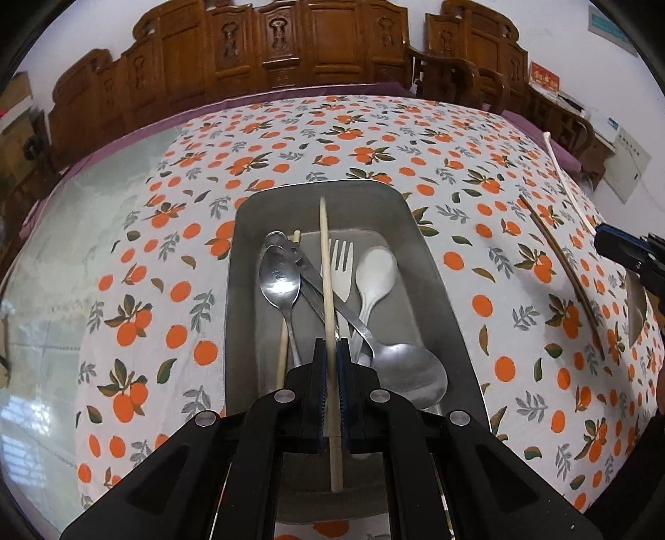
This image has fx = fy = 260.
Q1. What distance is pixel 186,225 from the camera at?
A) 2.1 inches
B) 4.4 inches
C) 9.5 inches
A1. C) 9.5 inches

Q2. What's the z-distance of pixel 196,263 from the camera?
A) 17.9 inches
B) 8.4 inches
A2. B) 8.4 inches

Q3. What's nearer the camera in this picture, pixel 202,139 or pixel 227,457?
A) pixel 227,457
B) pixel 202,139
A3. A) pixel 227,457

Q4. Work out how far pixel 343,281 is from the camera's viewpoint.
A) 11.1 inches
B) 4.8 inches
C) 16.8 inches
D) 7.3 inches
A4. D) 7.3 inches

Q5. Can you measure pixel 186,225 to pixel 227,457?
A) 9.8 inches
B) 20.9 inches
C) 44.8 inches
A5. A) 9.8 inches

Q6. State how much farther from the camera pixel 182,284 is than pixel 237,315.
A) 8.9 inches
B) 4.5 inches
C) 2.2 inches
A6. C) 2.2 inches

